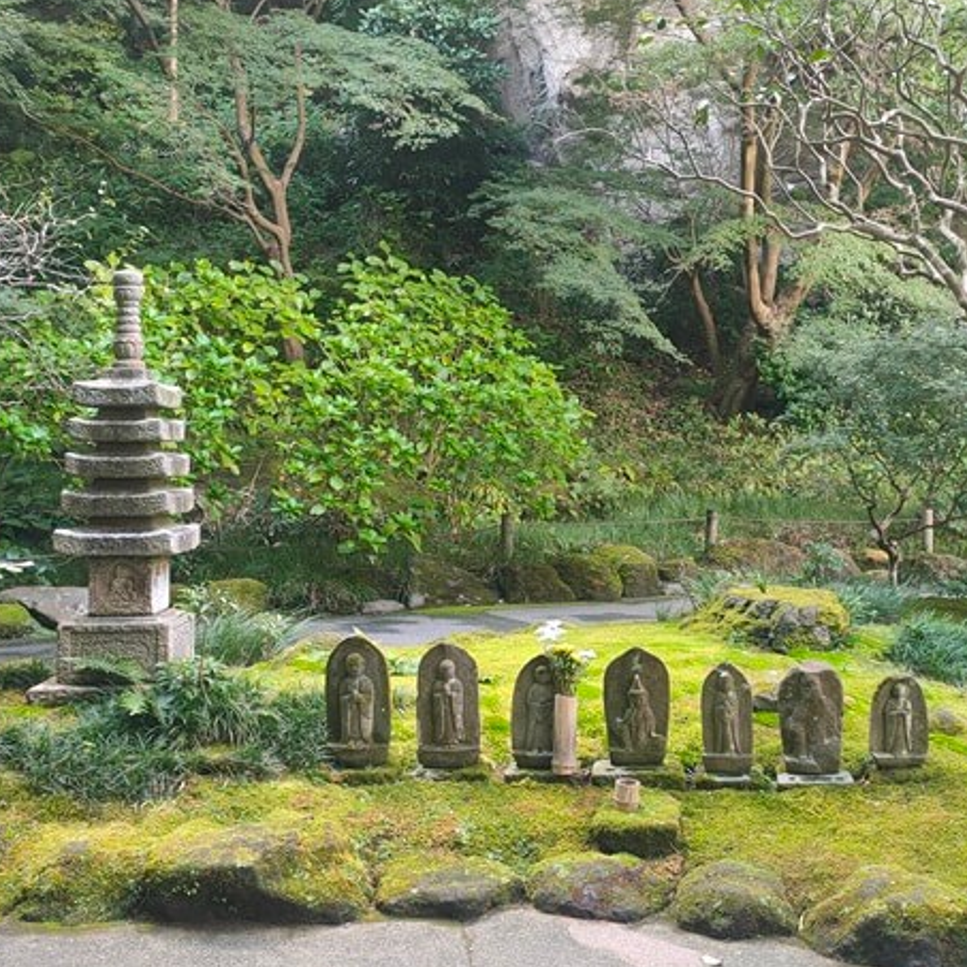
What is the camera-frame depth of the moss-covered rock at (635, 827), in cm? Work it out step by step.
Opposite edges: (587, 823), (683, 823)
True size across the line of sight ≈ 40.3 cm
Apparent size = 683 − 587 = 96 px
Focal length ≈ 1070 px
Depth = focal length × true size ÷ apparent size = 1070 × 40.3 ÷ 96 = 449.2 cm
